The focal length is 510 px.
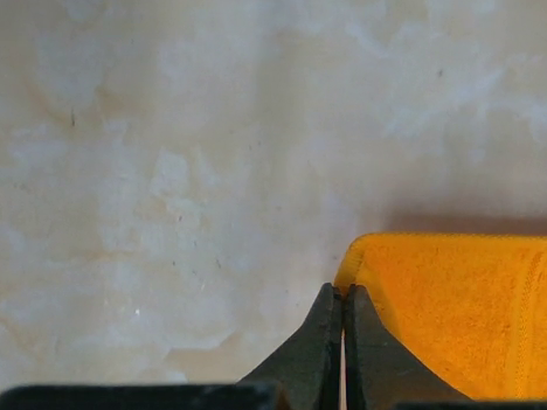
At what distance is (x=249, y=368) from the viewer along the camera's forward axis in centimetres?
20.0

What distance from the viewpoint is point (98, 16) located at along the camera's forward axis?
19.7cm

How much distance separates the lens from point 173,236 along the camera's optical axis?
0.20 meters

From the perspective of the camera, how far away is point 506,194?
18.7 centimetres

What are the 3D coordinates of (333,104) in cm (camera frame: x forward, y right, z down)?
(19.1, 2.3, -3.8)

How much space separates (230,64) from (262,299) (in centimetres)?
8.9

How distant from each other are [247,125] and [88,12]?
0.07 meters

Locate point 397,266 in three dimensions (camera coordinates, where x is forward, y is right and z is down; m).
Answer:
(0.186, 0.047, 0.023)

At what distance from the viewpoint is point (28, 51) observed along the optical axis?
20.0 cm

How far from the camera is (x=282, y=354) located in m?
0.09

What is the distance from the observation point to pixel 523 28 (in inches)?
7.19

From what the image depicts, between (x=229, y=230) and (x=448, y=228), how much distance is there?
85mm

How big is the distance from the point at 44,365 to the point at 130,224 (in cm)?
6.6

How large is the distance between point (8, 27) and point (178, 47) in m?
0.06

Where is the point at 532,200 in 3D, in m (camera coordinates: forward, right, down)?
(0.186, 0.101, -0.002)

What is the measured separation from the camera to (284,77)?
192 mm

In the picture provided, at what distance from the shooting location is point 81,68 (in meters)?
0.20

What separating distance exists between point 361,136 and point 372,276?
0.174 feet
